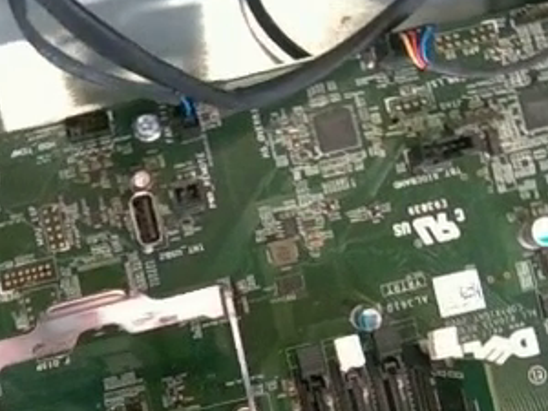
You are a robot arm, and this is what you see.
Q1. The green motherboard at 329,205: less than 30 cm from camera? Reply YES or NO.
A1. YES

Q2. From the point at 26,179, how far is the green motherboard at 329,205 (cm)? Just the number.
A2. 8.6

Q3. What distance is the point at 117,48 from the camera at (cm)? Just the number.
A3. 15.9

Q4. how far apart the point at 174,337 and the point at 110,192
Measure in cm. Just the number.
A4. 4.5

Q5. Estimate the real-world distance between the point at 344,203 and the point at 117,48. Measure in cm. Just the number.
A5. 8.2

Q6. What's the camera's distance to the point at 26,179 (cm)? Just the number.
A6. 20.1

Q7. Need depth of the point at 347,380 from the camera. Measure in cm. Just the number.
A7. 19.2

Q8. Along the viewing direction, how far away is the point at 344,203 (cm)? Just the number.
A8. 21.0

